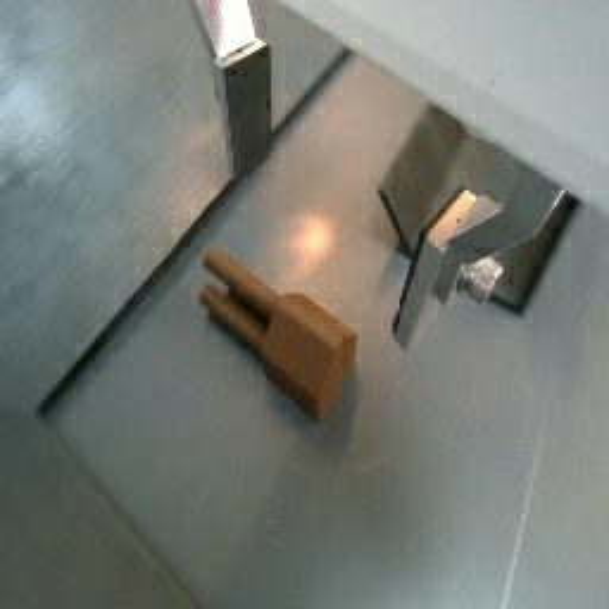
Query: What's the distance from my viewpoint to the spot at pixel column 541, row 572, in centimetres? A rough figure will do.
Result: 17 cm
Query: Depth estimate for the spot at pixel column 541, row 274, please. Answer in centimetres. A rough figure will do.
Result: 21 cm
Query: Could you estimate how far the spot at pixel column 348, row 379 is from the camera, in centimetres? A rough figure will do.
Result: 22 cm
